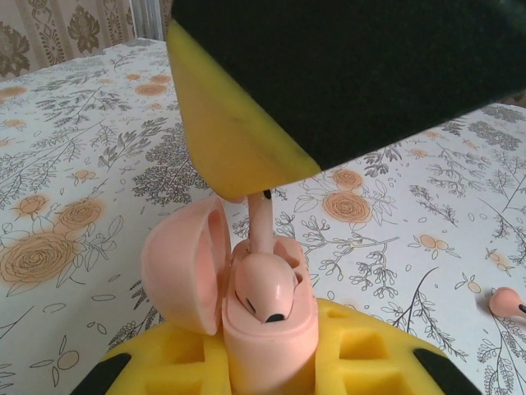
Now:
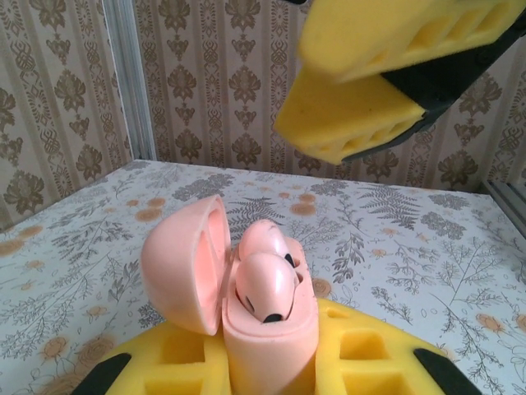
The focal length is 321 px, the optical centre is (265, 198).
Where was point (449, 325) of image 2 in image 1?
[502, 232]
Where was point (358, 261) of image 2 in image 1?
[395, 158]
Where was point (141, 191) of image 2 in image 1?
[144, 67]
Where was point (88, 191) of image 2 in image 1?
[82, 61]
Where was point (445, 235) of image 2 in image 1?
[497, 145]
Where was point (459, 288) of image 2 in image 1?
[513, 197]
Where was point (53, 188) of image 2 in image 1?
[40, 52]
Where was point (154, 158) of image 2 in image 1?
[160, 38]
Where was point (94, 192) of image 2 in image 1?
[89, 62]
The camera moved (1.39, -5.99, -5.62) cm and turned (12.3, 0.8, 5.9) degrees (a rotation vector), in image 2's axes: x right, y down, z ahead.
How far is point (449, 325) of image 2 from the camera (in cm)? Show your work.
In image 1: (502, 232)
Lens distortion: small
Without the rotation = (502, 232) rotated by (-12.3, -0.8, -5.9) degrees = (510, 278)
Disparity in x = 510 - 449 = 61 px
Pixels from centre = 510 - 265 = 245 px
Depth = (focal length * move right - pixels from centre * move ahead) / disparity = (321 * 1.39 - 245 * (-5.62)) / 61 = (446.19 - (-1376.9)) / 61 = 1823.09 / 61 = 29.9 cm
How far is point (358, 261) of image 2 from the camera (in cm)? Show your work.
In image 1: (395, 158)
Lens distortion: small
Without the rotation = (395, 158) rotated by (-12.3, -0.8, -5.9) degrees = (388, 214)
Disparity in y = 214 - 261 = -47 px
Pixels from centre = 214 - 198 = 16 px
Depth = (focal length * move down - pixels from centre * move ahead) / disparity = (321 * (-5.99) - 16 * (-5.62)) / (-47) = (-1922.79 - (-89.92)) / (-47) = -1832.87 / (-47) = 39.0 cm
